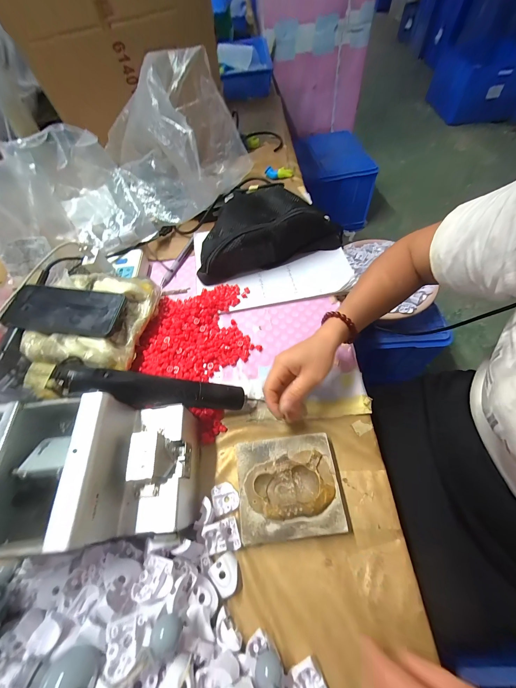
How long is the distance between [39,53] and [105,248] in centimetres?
47.1

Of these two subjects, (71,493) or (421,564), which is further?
(421,564)

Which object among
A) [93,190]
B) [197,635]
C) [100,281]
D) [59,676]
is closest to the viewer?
[59,676]

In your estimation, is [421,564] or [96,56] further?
[96,56]

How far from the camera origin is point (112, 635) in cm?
20.7

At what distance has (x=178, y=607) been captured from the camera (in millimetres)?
238

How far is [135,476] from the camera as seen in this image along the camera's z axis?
25.0 cm

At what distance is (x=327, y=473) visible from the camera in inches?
12.06

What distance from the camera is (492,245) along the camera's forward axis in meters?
0.228

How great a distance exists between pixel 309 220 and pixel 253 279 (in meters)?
0.147

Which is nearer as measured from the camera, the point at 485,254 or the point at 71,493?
the point at 71,493

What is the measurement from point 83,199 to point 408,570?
845 mm

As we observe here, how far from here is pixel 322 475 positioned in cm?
30.6

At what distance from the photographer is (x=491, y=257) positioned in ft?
0.752

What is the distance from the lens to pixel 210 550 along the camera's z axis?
0.281m

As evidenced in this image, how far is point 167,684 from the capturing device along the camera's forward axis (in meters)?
0.197

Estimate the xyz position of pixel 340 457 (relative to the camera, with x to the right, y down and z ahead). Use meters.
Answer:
(0.105, 0.145, 0.331)

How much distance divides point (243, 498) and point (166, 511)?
87 mm

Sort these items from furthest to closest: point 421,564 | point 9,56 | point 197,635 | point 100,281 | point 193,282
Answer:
point 9,56 → point 193,282 → point 100,281 → point 421,564 → point 197,635

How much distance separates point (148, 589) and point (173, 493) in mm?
79

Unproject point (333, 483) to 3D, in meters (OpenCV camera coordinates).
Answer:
(0.088, 0.162, 0.300)

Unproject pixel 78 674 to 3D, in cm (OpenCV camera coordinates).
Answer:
(-13.2, 24.4, 19.1)

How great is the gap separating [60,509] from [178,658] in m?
0.154
